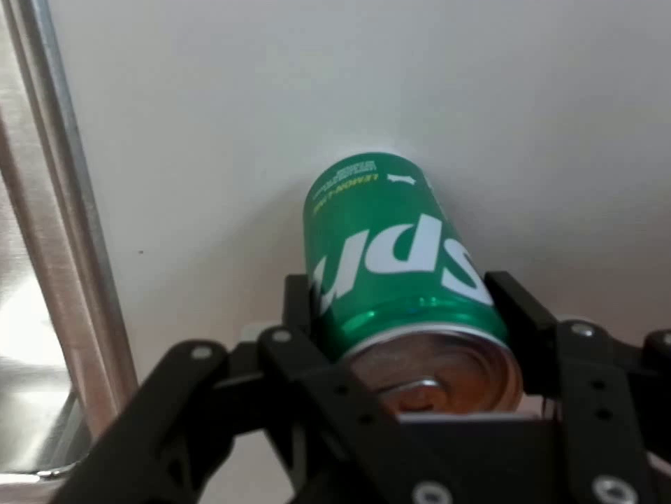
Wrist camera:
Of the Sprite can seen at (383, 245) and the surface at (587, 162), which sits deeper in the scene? The surface at (587, 162).
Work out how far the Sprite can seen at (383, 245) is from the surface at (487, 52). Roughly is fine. 93 mm.
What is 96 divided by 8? 96 divided by 8 is 12.
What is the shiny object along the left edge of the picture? It is a shiny metal surface with a raised rim, which looks like part of a sink.
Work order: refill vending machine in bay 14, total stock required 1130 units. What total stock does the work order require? The work order requires 1130 units.
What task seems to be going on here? Picking up or placing a soda can
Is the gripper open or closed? The gripper is closed around a can.
